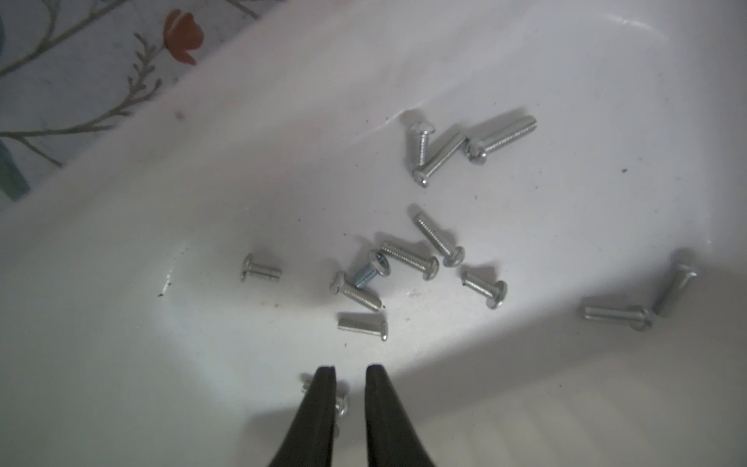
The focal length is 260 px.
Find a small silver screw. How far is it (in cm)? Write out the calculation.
Pixel: (522, 127)
Edge pixels: (468, 155), (536, 126)
Size in the image = sqrt((536 - 468)^2 + (155 - 126)^2) = 74 px
Real size ≈ 2.5 cm
Depth = focal length * real size / size in the image = 260 * 2.5 / 74 = 8.8 cm
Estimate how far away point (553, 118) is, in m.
0.091
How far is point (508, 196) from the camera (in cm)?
10.0
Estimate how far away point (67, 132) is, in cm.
10.6
